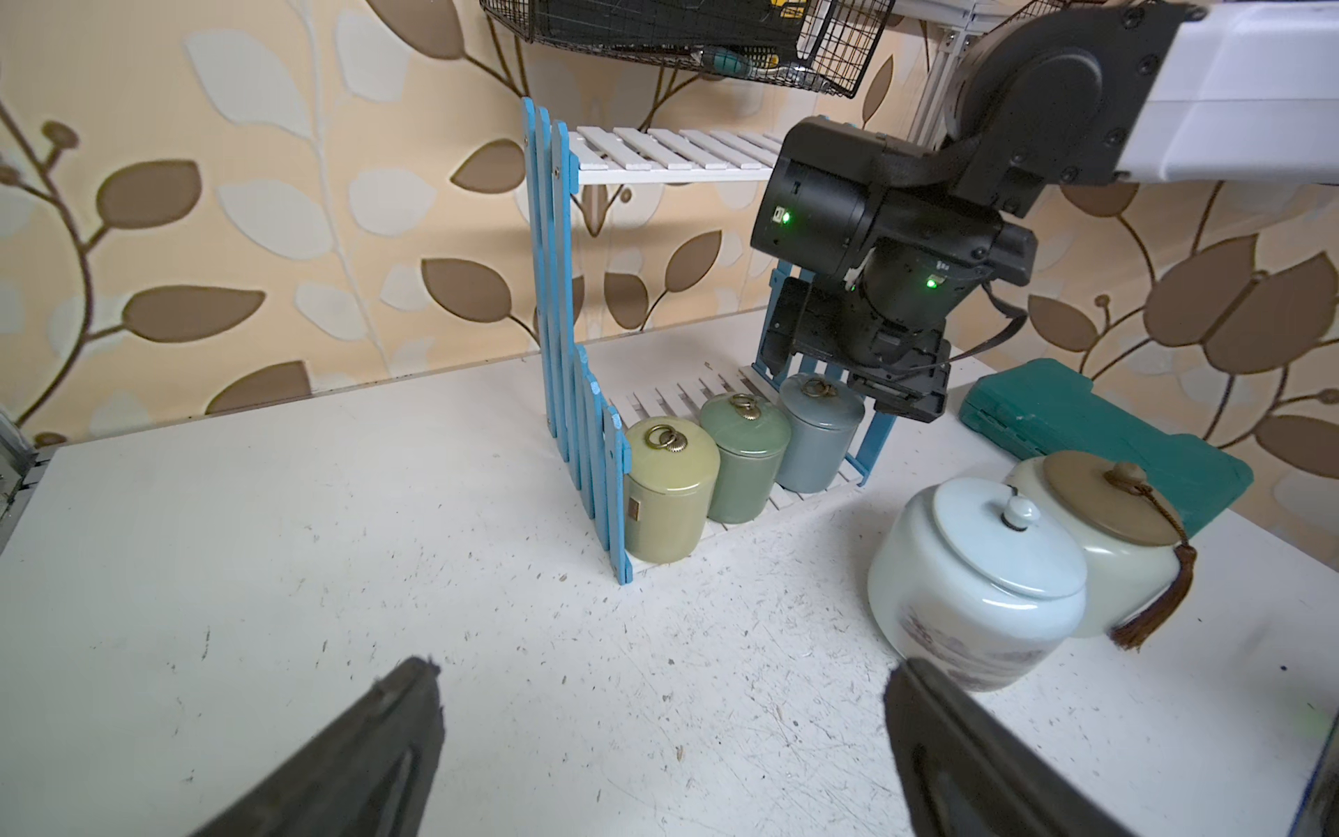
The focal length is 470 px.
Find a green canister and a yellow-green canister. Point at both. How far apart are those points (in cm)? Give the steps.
Green canister: pixel (746, 425), depth ≈ 38.8 cm
Yellow-green canister: pixel (676, 457), depth ≈ 34.7 cm
Gap in the image plane ≈ 6.2 cm
Depth gap = 38.8 - 34.7 = 4.1 cm
Distance = √(gap in the image plane² + depth gap²) = √(6.2² + 4.1²) = 7.4 cm
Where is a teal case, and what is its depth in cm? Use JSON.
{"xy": [1034, 408], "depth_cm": 56.5}
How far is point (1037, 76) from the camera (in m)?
0.19
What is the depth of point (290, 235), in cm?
46.0
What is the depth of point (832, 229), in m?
0.26
